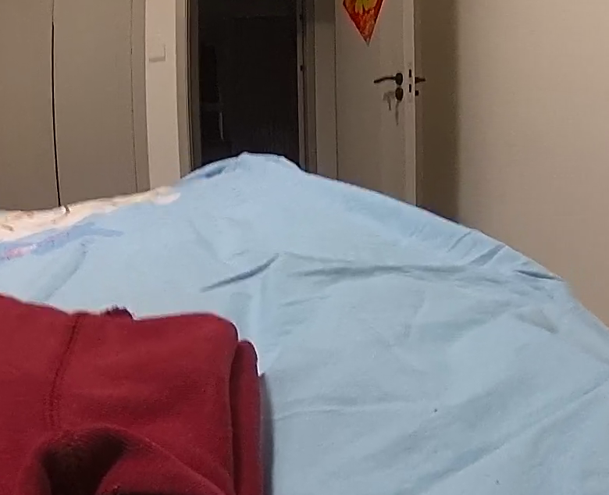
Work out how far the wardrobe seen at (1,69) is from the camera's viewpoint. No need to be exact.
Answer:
9 ft
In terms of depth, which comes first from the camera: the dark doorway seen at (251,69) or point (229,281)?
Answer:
point (229,281)
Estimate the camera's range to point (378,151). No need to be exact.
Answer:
9 ft
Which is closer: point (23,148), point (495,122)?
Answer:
point (495,122)
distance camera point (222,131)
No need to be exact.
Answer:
15 ft
